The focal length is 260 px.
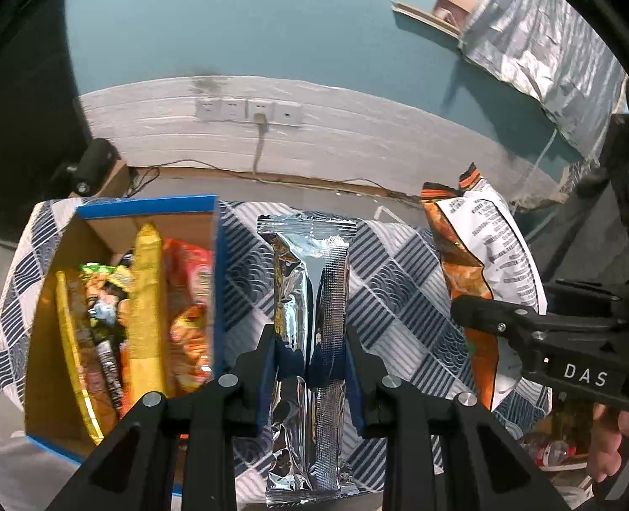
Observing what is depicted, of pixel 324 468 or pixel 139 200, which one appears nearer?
pixel 324 468

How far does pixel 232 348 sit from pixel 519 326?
0.976 ft

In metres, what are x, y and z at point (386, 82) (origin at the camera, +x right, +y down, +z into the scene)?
(0.215, -0.515, 0.619)

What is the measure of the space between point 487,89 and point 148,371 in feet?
3.377

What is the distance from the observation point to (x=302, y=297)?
0.108 meters

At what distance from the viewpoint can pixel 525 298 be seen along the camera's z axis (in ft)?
0.355

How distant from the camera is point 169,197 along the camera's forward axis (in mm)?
264

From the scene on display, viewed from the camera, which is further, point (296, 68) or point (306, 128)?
point (306, 128)

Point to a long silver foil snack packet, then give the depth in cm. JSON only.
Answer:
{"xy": [309, 276], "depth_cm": 10.9}

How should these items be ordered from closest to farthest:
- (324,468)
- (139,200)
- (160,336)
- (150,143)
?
(324,468)
(160,336)
(139,200)
(150,143)

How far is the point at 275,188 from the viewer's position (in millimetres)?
948

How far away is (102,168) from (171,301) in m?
0.846

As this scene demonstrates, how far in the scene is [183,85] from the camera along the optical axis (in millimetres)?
595

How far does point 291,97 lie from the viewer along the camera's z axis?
67.6 cm

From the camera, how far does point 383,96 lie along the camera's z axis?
66.2 centimetres

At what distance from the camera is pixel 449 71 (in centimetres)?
54.7

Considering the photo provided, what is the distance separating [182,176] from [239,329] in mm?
842

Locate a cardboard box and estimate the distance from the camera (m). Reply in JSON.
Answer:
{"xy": [116, 182], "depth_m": 0.746}

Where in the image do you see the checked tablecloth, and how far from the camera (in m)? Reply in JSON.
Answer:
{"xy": [397, 301], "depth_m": 0.382}

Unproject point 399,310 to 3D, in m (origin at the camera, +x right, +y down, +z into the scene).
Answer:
(0.132, 0.084, 0.376)

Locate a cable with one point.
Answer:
(259, 148)
